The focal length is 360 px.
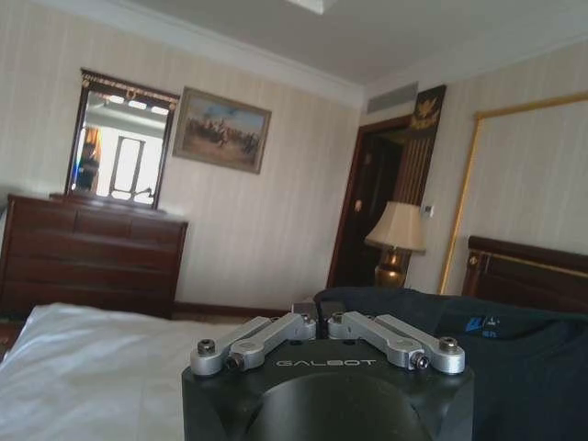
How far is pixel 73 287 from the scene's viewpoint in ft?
8.186

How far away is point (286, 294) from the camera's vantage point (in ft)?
11.904

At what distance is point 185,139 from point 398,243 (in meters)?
1.966

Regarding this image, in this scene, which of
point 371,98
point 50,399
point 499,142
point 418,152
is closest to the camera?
point 50,399

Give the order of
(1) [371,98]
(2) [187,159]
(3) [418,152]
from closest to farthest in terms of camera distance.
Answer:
(3) [418,152] < (2) [187,159] < (1) [371,98]

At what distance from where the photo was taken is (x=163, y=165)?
302.8 centimetres

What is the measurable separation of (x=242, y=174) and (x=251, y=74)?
2.924ft

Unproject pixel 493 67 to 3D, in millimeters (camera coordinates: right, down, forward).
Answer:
(1251, -1007, 2266)

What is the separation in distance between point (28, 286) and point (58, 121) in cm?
124.7

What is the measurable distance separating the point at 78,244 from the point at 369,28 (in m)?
2.529

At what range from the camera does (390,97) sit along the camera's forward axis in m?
3.261

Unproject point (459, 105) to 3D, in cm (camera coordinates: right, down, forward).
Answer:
(112.8, -83.7, 247.4)

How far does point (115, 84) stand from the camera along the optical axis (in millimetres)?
2774

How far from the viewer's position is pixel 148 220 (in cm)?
264.7

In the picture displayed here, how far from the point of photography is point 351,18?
2448 millimetres

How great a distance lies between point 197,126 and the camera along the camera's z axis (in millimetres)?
3112

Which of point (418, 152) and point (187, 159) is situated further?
point (187, 159)

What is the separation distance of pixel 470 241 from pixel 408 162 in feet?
3.059

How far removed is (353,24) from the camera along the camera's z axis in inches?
99.30

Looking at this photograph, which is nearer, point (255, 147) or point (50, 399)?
point (50, 399)

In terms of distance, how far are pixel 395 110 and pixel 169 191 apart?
6.819ft

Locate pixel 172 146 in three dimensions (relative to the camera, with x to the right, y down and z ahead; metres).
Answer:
(-1.046, -0.680, 3.058)
